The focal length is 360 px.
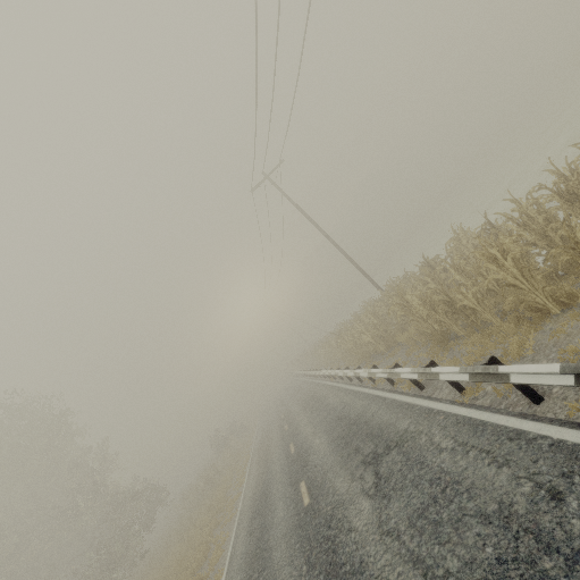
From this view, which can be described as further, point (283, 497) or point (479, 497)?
point (283, 497)

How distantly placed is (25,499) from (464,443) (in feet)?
111

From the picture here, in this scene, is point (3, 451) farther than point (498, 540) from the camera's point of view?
Yes

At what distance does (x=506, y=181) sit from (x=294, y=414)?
80.9ft

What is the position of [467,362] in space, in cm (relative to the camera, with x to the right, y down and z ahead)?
(391, 165, 806)

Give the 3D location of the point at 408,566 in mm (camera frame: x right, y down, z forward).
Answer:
(1492, 3510, 4367)

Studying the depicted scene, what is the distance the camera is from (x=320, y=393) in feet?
67.6

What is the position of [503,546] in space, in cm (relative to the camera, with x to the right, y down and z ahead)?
(219, 264, 359)

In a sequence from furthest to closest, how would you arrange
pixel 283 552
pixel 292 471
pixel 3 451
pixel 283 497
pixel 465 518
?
pixel 3 451
pixel 292 471
pixel 283 497
pixel 283 552
pixel 465 518

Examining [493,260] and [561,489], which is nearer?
[561,489]

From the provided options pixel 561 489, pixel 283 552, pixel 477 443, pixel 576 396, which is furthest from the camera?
pixel 283 552

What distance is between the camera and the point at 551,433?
4413mm

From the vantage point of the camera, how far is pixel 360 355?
17.5 metres

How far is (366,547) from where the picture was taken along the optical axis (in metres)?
5.38

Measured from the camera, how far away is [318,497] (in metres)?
8.51

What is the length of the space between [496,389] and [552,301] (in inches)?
83.2

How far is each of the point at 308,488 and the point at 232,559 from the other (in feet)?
13.0

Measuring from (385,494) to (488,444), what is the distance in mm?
2092

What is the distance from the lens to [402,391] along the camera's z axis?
1024 centimetres
